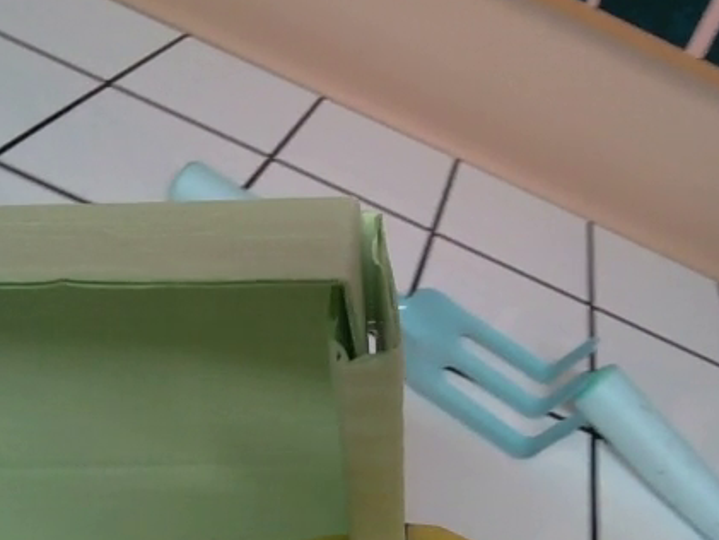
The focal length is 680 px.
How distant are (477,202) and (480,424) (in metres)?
0.185

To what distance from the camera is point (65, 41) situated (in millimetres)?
402

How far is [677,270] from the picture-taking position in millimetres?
451

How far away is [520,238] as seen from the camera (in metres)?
0.412

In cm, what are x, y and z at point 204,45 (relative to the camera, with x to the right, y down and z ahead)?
(-10.3, -14.8, 46.0)

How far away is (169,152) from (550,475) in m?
0.243

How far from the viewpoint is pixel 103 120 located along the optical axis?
356 millimetres

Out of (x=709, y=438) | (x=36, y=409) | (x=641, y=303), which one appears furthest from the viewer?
(x=641, y=303)

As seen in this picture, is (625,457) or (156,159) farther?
(156,159)

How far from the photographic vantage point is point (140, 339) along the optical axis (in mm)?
105

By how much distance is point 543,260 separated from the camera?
401 millimetres

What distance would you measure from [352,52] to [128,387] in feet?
1.331

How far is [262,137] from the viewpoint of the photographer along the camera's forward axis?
1.303ft

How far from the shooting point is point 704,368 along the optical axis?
37.5 cm

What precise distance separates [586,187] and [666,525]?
0.264 meters

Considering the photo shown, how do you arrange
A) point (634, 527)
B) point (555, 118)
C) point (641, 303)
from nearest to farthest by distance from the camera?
point (634, 527), point (641, 303), point (555, 118)

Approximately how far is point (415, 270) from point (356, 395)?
0.933 ft

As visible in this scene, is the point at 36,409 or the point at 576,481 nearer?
the point at 36,409

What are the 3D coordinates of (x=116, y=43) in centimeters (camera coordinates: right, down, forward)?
(-14.8, -13.7, 42.2)

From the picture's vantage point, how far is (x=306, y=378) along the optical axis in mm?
108

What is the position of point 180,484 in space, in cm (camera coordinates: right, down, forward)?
(-3.2, 3.9, 11.9)

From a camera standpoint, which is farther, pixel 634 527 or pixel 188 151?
pixel 188 151

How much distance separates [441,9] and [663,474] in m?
0.319
